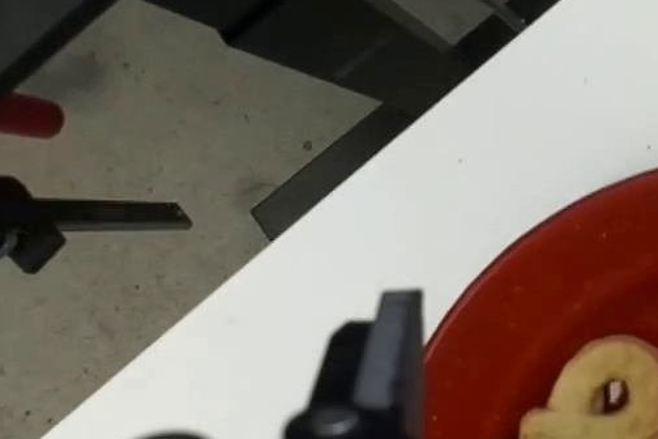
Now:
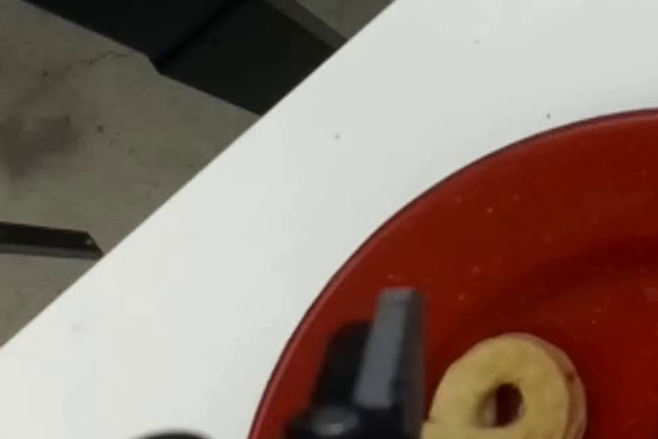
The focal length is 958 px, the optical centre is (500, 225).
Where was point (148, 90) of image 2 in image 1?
[168, 28]
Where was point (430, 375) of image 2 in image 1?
[547, 371]
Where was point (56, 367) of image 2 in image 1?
[211, 355]
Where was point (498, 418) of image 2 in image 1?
[606, 408]
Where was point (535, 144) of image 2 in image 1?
[646, 181]
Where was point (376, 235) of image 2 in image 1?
[506, 256]
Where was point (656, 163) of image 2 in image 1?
out of view
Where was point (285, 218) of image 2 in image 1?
[414, 231]
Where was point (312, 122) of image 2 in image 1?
[438, 147]
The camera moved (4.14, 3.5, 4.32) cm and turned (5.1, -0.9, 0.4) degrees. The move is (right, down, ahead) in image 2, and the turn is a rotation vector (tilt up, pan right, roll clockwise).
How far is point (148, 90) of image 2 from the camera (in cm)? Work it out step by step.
Match in image 1: (168, 28)
Lens distortion: small
Corrected for the turn = (168, 28) rotated by (-5.1, 0.9, -0.4) degrees = (188, 119)
Disparity in x = 188 - 148 = 40 px
Pixels from centre = 188 - 500 = -312 px
Depth = (focal length * move right - pixels from centre * move ahead) / disparity = (958 * 4.14 - (-312) * 4.32) / 40 = (3966.12 - (-1347.84)) / 40 = 5313.96 / 40 = 132.8 cm
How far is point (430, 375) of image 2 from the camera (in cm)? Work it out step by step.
Match in image 1: (547, 371)
Lens distortion: small
Corrected for the turn = (547, 371) rotated by (-5.1, 0.9, -0.4) degrees = (564, 459)
Disparity in x = 564 - 430 = 134 px
Pixels from centre = 564 - 500 = 64 px
Depth = (focal length * move right - pixels from centre * move ahead) / disparity = (958 * 4.14 - 64 * 4.32) / 134 = (3966.12 - 276.48) / 134 = 3689.64 / 134 = 27.5 cm
